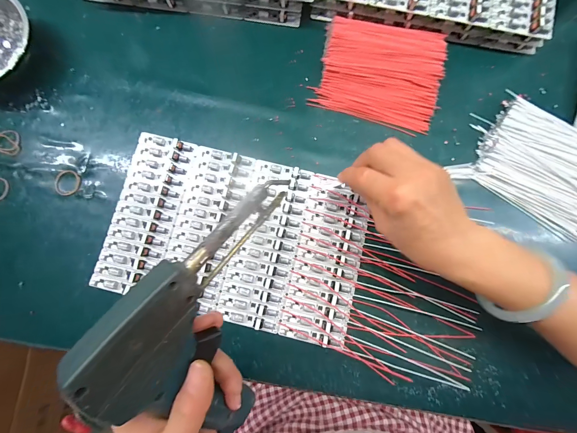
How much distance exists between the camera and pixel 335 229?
12.51 inches

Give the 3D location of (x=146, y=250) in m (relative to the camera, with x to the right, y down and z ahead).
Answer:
(-0.167, 0.039, 0.309)

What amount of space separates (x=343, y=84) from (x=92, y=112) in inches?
12.78

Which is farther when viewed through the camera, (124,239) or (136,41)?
(136,41)

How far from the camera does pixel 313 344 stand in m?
0.30

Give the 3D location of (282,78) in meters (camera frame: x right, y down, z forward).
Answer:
(-0.008, -0.179, 0.342)

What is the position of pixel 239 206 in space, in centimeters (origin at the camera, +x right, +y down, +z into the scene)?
(-3.6, -0.7, 19.4)

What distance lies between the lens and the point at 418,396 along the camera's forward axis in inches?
11.41

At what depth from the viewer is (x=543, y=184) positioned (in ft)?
1.04

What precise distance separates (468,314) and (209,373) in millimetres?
289

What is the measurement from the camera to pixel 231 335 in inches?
11.85

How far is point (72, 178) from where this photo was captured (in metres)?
0.33

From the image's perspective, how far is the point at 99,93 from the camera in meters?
0.34

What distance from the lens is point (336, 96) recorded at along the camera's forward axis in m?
0.34

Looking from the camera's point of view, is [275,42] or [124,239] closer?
[124,239]

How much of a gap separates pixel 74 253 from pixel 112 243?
51 millimetres

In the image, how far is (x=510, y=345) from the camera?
0.30 metres

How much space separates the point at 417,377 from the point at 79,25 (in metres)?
0.61

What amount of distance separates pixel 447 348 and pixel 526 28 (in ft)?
1.28

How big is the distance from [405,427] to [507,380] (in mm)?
130
